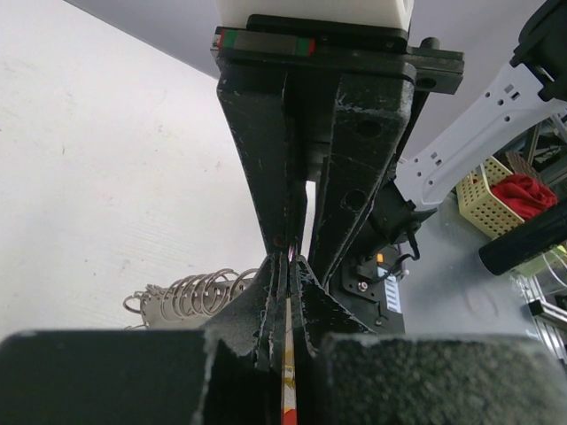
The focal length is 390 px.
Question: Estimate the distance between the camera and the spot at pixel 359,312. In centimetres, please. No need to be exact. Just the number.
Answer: 55

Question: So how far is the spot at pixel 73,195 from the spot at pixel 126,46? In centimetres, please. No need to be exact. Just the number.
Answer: 31

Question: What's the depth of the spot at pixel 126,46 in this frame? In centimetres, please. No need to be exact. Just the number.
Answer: 61

